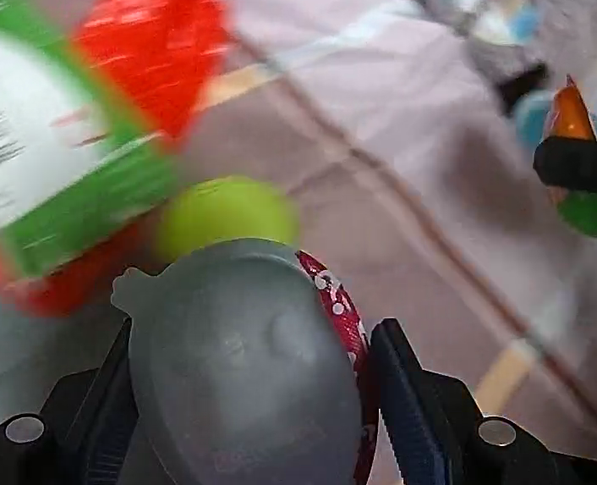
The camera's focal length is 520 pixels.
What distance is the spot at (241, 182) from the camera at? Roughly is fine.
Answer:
23 cm.
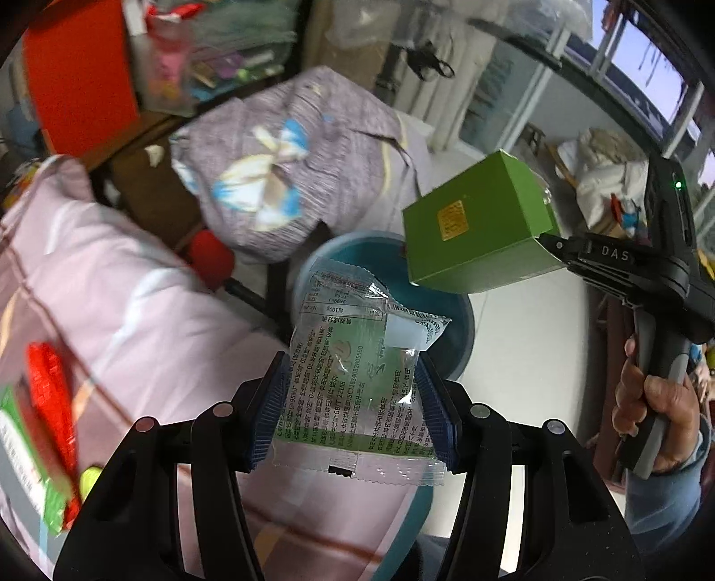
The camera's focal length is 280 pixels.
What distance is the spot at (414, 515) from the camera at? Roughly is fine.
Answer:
16 cm.
